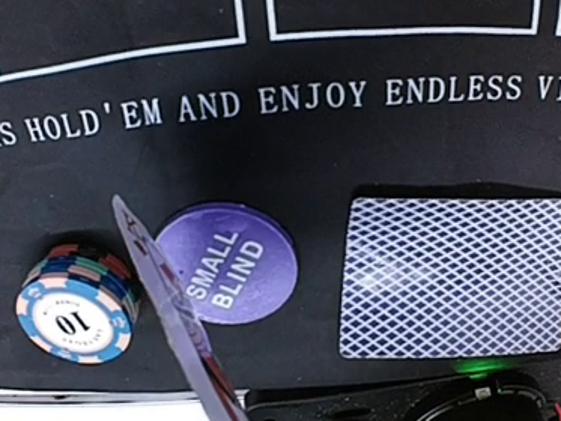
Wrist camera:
I'd like to know the distance between the surface at (275,185) and the surface at (516,334).
1: 10.3 cm
2: 15.7 cm
3: 23.9 cm
4: 36.5 cm
Answer: 1
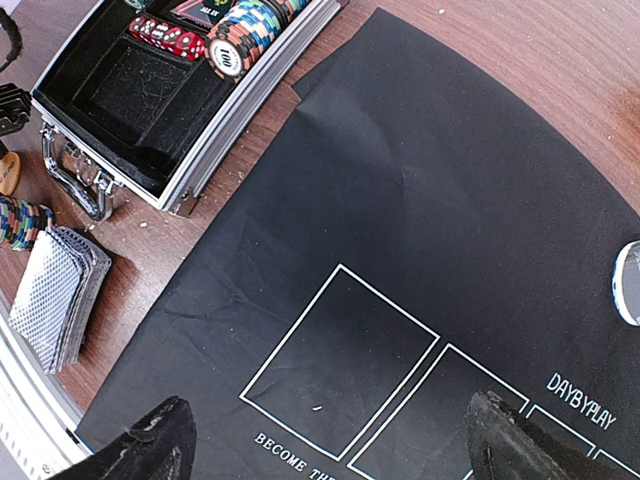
I'd like to know the distance between the surface at (82,209) and the surface at (478,345).
1: 18.8 cm
2: 12.7 cm
3: 41.3 cm
4: 27.9 cm
Answer: 4
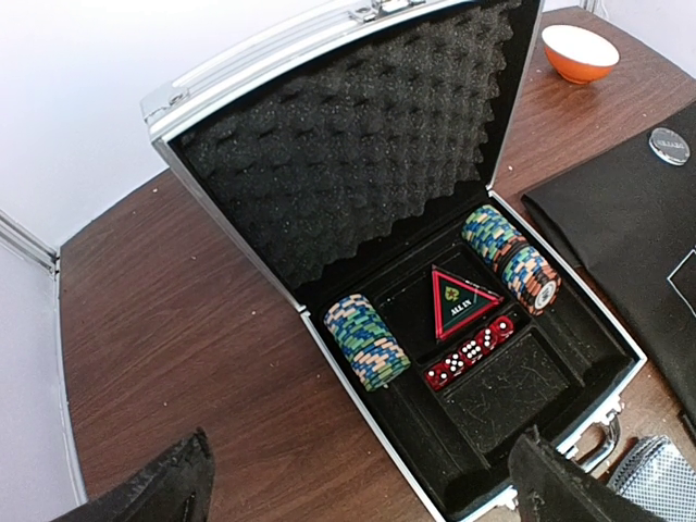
I'd like to know the distance between the surface at (126,404) and the surface at (166,222).
1: 8.1 cm
2: 16.1 cm
3: 11.4 cm
4: 22.7 cm
Answer: 4
